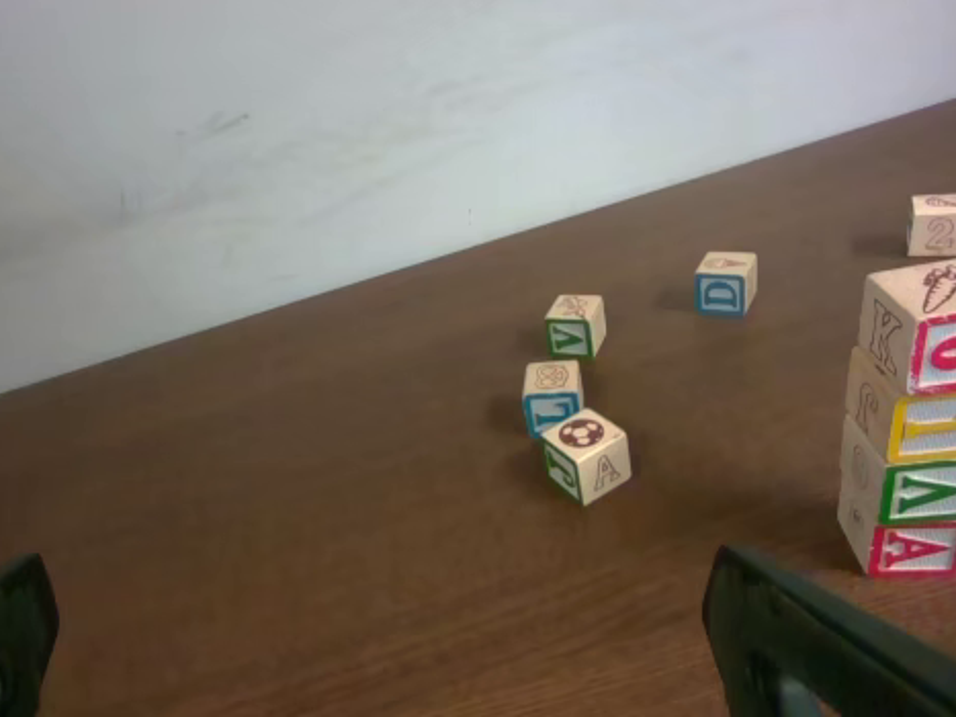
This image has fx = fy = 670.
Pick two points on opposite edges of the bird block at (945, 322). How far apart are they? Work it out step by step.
Actual size ~ 4.1 cm
Endpoints: (940, 262), (951, 391)
Size in the image = sqrt((951 - 940)**2 + (391 - 262)**2) = 129 px
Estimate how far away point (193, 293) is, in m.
0.626
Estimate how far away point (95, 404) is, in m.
0.570
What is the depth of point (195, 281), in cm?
62.1
